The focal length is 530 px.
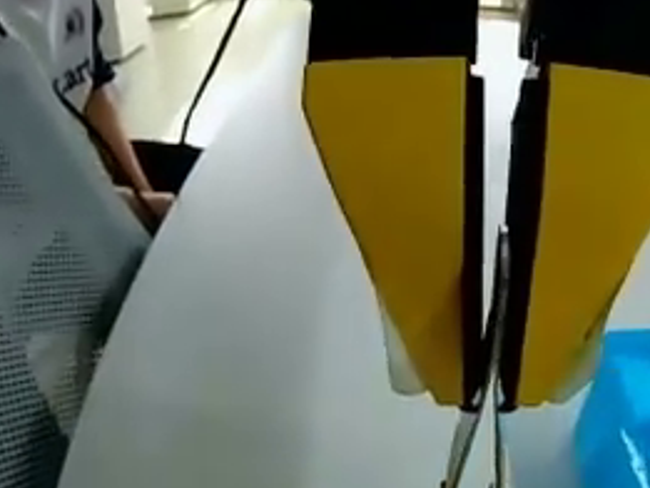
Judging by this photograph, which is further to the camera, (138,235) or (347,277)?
(138,235)

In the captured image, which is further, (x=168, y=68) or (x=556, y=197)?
(x=168, y=68)

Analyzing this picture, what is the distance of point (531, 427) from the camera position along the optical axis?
0.195 metres

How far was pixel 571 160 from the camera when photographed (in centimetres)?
5.7

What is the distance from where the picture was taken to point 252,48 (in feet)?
9.409

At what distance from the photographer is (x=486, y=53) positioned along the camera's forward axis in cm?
55.9

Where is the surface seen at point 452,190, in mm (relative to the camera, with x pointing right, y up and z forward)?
(15, 6, 62)

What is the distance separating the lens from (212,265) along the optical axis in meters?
0.297

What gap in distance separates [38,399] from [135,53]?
3346 mm

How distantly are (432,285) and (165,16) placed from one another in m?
4.329

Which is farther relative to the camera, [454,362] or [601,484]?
[601,484]

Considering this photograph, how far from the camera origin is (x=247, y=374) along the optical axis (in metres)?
0.234

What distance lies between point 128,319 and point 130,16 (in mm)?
3335

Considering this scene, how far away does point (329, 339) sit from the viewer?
24.6 centimetres

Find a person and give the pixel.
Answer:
[51,16]

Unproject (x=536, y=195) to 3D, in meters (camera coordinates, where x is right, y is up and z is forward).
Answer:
(0.025, 0.006, 0.060)

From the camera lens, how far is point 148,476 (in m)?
0.196

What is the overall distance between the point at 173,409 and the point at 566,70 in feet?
0.702
